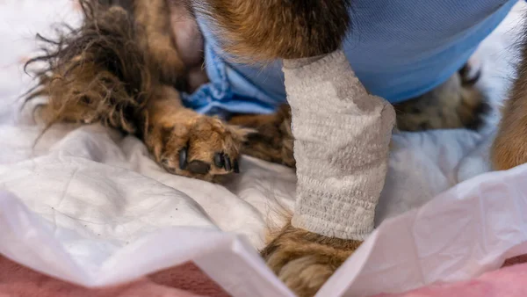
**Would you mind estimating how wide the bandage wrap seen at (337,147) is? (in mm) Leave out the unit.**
48

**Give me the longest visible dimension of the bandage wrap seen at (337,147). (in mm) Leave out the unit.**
95

